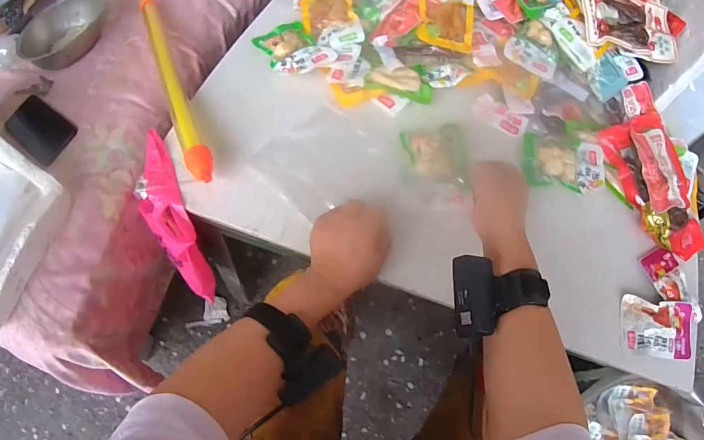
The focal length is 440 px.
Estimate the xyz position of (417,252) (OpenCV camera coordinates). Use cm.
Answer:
(7.1, 3.5, 47.3)

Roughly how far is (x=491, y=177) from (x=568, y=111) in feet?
0.80

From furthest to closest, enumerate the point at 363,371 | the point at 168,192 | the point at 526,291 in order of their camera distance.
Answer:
the point at 363,371 → the point at 168,192 → the point at 526,291

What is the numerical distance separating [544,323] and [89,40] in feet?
2.70

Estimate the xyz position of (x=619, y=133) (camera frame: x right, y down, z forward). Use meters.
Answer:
(0.396, -0.144, 0.558)

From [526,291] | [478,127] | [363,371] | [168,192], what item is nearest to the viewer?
[526,291]

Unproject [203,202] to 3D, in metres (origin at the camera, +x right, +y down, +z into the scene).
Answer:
(-0.171, -0.024, 0.483)

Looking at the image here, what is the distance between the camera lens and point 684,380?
45.8cm

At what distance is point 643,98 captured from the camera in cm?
58.1

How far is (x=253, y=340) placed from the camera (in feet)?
1.12

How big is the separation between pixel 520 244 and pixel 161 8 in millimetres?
717

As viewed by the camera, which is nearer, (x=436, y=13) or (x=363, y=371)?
(x=436, y=13)

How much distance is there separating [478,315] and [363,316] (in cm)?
58.1

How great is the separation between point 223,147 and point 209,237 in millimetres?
159

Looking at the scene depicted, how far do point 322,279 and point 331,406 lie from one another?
0.17 meters

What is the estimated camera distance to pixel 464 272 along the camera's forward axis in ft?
1.21

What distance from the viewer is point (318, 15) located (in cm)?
60.0

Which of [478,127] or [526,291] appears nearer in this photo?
[526,291]

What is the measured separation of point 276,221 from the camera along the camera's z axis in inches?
18.72

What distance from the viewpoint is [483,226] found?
42.8cm

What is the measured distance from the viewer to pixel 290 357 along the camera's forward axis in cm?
37.0

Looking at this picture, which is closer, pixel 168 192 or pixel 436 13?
pixel 168 192

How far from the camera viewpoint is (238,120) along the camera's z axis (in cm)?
53.6
